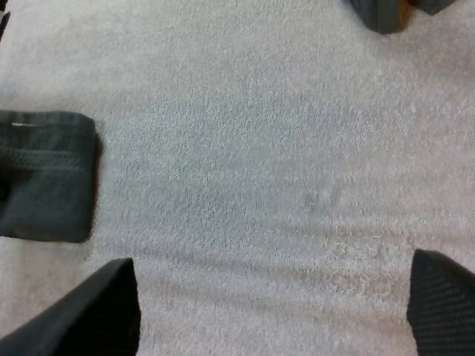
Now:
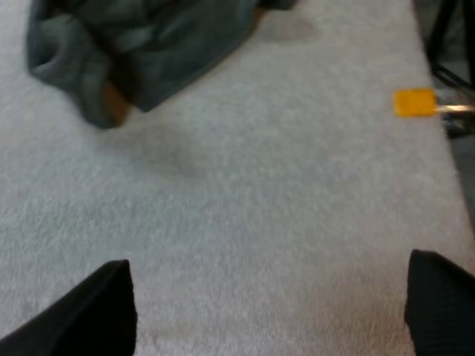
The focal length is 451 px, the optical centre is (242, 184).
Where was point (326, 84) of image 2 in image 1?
out of view
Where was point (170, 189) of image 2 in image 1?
[461, 95]
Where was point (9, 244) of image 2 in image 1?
[291, 141]
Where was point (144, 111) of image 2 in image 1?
[430, 14]
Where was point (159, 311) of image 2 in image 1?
[446, 217]
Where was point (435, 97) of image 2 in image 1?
out of view
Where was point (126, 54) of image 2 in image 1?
out of view
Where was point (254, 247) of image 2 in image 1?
out of view
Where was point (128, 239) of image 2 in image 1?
[412, 144]
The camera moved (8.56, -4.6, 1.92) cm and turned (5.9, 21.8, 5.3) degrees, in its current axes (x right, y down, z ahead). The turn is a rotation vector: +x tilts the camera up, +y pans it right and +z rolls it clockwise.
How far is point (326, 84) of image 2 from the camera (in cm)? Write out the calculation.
In image 1: out of view, so can't triangulate
Depth by eye ≈ 42.7 cm
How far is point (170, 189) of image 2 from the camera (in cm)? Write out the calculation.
In image 1: (461, 95)
Lens distortion: small
Without the rotation = (461, 95) rotated by (-5.9, -21.8, -5.3) degrees = (267, 139)
Shift in x = 267 - 170 = 97 px
Pixels from centre = 267 - 242 = 25 px
Depth = (focal length * move right - pixels from centre * move ahead) / shift = (451 * 8.56 - 25 * 1.92) / 97 = (3860.56 - 48) / 97 = 3812.56 / 97 = 39.3 cm
